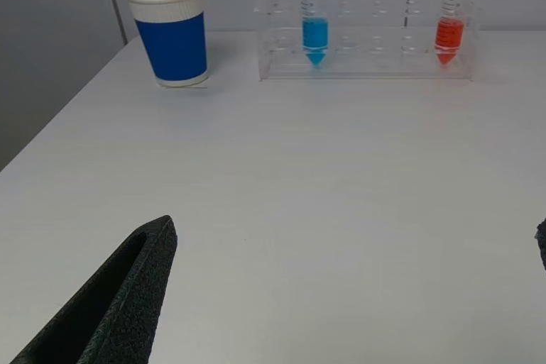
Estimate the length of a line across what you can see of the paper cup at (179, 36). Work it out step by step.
True span ≈ 6.3 cm
Endpoints: (142, 38), (204, 35)
Span in the image = sqrt((204 - 142)^2 + (38 - 35)^2) = 62 px
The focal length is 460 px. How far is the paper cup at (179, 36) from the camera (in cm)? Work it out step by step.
Distance = focal length * true span / span in the image = 460 * 6.3 / 62 = 46.7 cm
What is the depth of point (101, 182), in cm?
37.2
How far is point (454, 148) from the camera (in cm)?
40.3
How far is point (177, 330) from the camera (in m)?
0.261
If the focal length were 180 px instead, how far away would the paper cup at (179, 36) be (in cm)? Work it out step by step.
Distance = focal length * true span / span in the image = 180 * 6.3 / 62 = 18.3 cm
